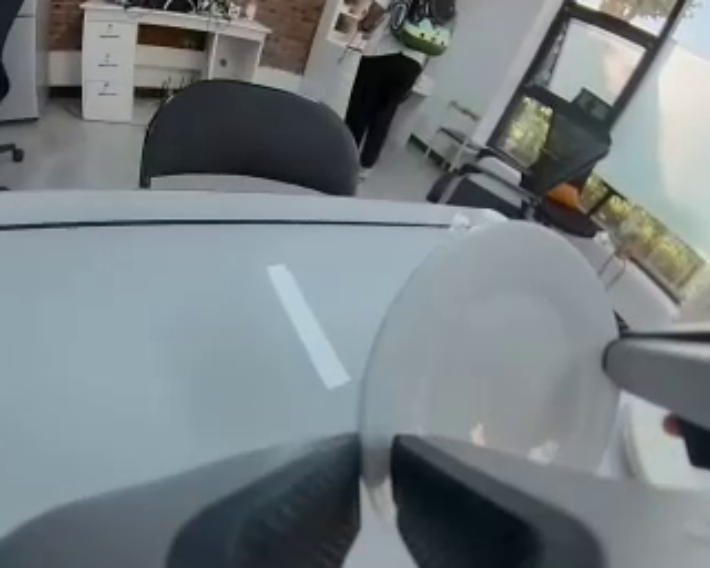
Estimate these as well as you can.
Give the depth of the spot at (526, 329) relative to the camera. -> The distance from the camera to the spot at (526, 329) is 5.4 inches.
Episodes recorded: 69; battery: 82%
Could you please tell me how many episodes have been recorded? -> 69 episodes
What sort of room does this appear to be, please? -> An office-like room
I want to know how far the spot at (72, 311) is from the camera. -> The spot at (72, 311) sits 6.5 inches from the camera.
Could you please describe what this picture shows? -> A gripper with dark fingertips holds a white plate by its rim near a white table, with chairs, a desk and a standing person in the room behind.
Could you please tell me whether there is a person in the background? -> Yes, there is.
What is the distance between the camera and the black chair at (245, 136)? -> The black chair at (245, 136) is at a depth of 23.7 inches.
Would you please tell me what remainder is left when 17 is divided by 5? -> The remainder is 2.
